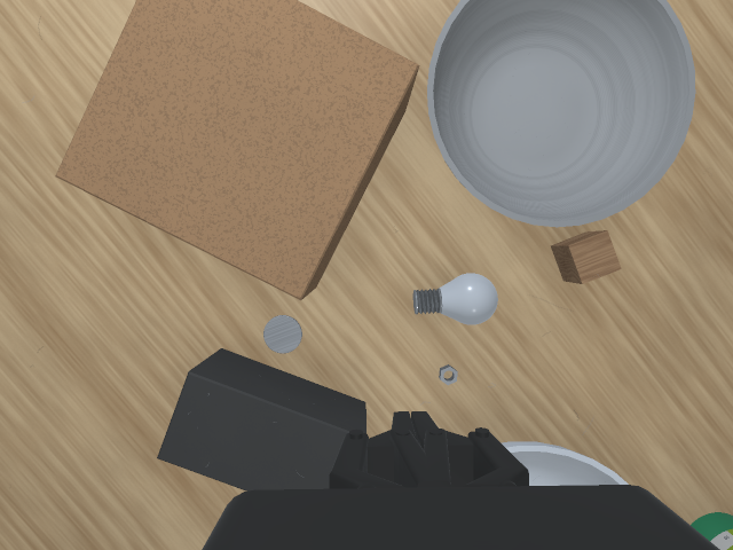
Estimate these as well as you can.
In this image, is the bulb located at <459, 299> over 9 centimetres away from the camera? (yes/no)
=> Yes.
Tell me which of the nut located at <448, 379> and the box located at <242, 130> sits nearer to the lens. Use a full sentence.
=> From the camera's viewpoint, the closer of the nut located at <448, 379> and the box located at <242, 130> is the box.
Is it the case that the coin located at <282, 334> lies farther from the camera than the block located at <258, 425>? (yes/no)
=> Yes.
